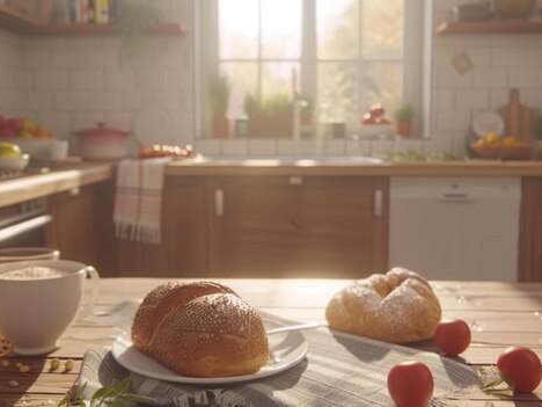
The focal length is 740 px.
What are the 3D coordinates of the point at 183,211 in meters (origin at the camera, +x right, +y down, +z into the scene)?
(-0.40, 0.04, 3.36)

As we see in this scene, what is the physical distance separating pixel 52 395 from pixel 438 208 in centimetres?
275

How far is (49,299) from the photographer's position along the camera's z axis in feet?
2.87

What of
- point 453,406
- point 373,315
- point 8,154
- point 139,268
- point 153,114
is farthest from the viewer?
point 153,114

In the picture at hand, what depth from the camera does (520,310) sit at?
1143mm

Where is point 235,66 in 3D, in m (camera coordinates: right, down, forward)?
(-0.20, -0.78, 4.22)

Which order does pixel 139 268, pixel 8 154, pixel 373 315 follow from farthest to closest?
1. pixel 139 268
2. pixel 8 154
3. pixel 373 315

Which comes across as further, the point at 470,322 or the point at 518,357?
the point at 470,322

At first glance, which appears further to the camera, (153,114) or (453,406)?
(153,114)

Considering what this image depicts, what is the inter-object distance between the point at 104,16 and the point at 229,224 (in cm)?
137

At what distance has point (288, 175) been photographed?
3307 mm

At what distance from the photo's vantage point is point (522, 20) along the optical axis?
12.3 feet

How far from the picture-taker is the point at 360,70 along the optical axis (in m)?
4.18

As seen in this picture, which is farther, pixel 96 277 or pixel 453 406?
pixel 96 277

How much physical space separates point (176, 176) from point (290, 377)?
262cm

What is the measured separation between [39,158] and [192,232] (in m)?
0.76

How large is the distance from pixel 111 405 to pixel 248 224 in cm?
269

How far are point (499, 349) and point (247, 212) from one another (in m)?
2.45

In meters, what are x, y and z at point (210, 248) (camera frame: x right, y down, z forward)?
(-0.28, 0.21, 3.36)

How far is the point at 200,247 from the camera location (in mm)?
3359

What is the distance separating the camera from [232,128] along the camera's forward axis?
13.6 ft

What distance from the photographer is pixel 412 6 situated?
4141mm

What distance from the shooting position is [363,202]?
330 centimetres
